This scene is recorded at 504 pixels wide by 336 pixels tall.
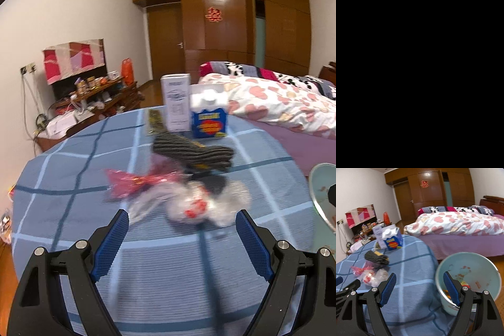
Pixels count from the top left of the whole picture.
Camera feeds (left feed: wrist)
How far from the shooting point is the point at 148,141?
13.90 inches

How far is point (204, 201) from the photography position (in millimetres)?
178

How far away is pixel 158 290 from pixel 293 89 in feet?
5.010

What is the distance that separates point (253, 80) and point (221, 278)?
4.588 feet

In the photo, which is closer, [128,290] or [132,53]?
[128,290]

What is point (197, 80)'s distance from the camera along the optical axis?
2962mm

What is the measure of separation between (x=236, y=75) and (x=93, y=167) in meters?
1.557

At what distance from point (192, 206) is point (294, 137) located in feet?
2.651

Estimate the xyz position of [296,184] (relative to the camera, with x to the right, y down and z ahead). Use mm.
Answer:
(203, 26, 202)

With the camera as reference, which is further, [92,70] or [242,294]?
[92,70]

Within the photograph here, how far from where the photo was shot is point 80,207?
0.764 ft

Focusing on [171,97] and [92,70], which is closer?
[171,97]

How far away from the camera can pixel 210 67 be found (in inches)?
53.66

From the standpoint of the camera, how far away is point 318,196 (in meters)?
0.286

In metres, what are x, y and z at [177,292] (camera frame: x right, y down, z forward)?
(0.007, 0.124, 0.128)

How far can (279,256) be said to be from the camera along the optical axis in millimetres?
58

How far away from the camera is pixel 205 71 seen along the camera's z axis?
1.406 meters
